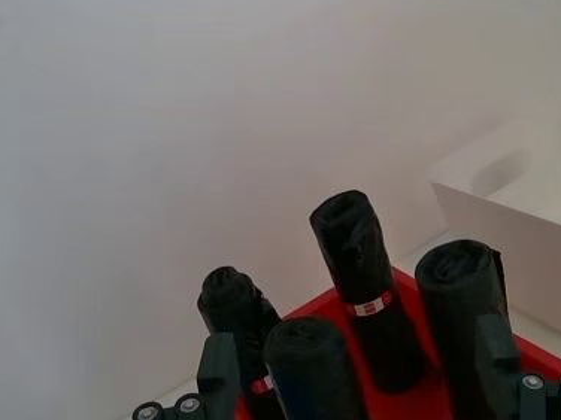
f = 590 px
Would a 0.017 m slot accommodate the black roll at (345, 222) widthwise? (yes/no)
no
